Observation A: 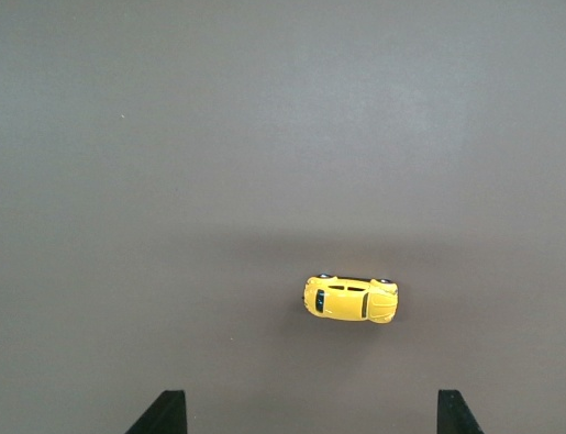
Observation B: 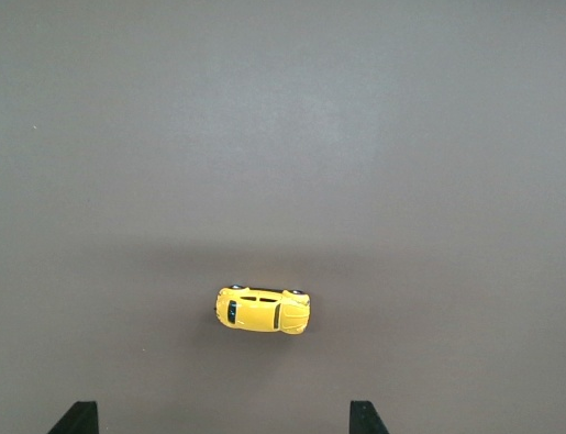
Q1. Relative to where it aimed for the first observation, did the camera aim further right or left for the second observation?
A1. right

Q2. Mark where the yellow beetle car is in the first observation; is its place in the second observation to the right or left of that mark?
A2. left

